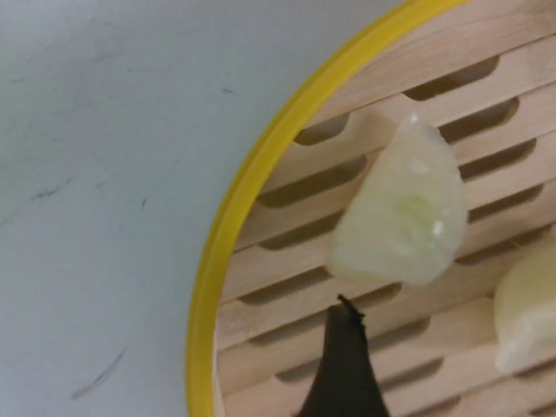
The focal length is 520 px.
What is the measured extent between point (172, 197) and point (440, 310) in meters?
0.099

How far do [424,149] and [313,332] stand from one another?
0.066 meters

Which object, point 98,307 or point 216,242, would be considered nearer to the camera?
point 216,242

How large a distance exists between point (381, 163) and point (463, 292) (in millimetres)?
50

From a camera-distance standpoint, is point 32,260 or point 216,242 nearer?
point 216,242

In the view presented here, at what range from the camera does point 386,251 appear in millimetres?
151

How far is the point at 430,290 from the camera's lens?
0.166 m

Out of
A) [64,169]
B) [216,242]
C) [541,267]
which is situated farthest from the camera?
[64,169]

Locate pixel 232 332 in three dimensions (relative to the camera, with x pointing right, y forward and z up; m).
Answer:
(-0.014, 0.162, -0.039)

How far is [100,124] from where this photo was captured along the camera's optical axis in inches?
7.31

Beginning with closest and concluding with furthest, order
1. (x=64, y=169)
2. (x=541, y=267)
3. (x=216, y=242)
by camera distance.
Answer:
(x=216, y=242) < (x=541, y=267) < (x=64, y=169)

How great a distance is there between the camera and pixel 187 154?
18.8 cm

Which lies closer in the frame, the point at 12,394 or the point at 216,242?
the point at 216,242

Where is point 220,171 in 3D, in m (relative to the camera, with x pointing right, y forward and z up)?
(-0.021, 0.189, 0.014)

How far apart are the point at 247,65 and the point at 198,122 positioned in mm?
27

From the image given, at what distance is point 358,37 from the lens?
13.0cm

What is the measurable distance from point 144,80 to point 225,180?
4.5cm

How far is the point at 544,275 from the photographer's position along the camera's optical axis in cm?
15.2

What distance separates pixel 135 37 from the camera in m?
0.186

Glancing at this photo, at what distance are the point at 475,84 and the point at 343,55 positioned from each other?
0.056m

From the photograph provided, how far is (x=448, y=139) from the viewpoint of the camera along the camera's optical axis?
0.163 meters

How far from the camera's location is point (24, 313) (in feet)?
0.609

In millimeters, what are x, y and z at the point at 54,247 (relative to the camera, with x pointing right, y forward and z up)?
(-80, 186, -14)
